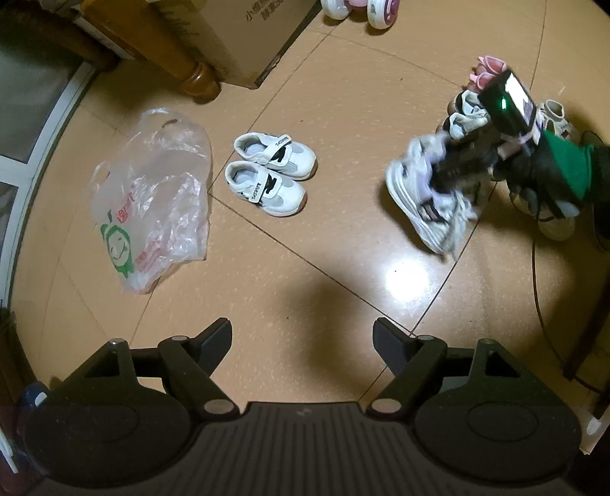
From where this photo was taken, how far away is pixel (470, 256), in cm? 43.4 centimetres
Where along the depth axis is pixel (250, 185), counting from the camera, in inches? 18.7 inches
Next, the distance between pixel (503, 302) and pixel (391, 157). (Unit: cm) 33.4 centimetres
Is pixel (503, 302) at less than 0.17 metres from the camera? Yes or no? No
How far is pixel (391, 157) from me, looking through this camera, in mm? 485 millimetres
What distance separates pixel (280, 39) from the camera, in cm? 52.3 centimetres
